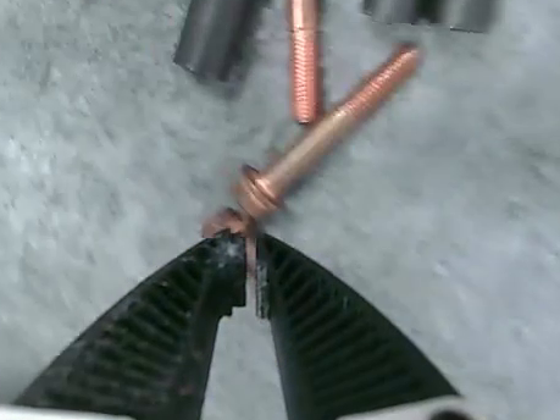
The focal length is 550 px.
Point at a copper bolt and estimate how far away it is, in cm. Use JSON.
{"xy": [260, 191], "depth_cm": 17.9}
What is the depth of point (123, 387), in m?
0.086
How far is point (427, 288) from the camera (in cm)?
19.6
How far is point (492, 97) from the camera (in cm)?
17.5
